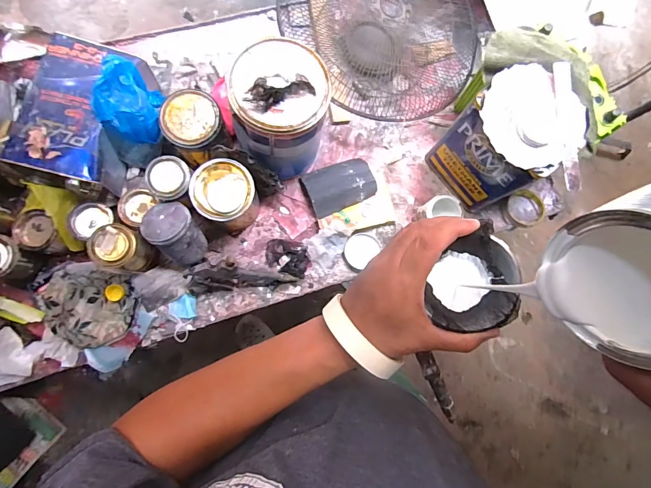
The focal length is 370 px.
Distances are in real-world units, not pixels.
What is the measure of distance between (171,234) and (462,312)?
476mm

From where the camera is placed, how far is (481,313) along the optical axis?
29.2 centimetres

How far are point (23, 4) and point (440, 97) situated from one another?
177.6cm

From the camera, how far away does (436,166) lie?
0.790 metres

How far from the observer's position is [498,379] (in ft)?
4.949

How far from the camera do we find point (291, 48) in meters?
0.593

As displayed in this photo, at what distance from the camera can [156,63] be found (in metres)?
0.776

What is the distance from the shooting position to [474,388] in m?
1.489

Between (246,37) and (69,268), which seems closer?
(69,268)

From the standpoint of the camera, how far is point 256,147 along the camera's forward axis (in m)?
0.647

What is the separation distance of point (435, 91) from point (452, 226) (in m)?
0.666

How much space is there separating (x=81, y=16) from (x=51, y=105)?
1.281 m

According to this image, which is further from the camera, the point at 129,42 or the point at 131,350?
the point at 129,42

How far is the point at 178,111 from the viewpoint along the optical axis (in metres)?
0.637

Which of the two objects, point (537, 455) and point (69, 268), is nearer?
point (69, 268)

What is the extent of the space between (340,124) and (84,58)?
19.09 inches

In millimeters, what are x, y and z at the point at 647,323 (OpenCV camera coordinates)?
(159, 39, 183)

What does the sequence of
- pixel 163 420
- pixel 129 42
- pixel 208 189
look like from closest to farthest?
pixel 163 420 → pixel 208 189 → pixel 129 42

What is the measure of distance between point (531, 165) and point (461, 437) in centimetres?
124.2

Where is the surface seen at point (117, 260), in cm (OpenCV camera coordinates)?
(-33.8, 2.7, 60.2)

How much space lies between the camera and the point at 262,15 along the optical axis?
826mm

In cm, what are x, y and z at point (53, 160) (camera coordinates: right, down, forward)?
(-46.2, -14.2, 62.9)

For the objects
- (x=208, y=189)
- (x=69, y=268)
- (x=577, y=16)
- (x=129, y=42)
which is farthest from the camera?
(x=577, y=16)
